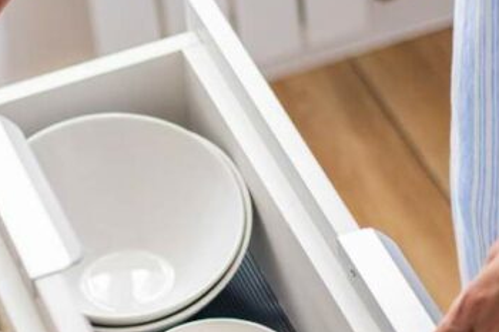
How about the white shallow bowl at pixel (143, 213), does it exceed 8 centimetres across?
yes
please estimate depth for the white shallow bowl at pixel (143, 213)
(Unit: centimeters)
approx. 229 centimetres
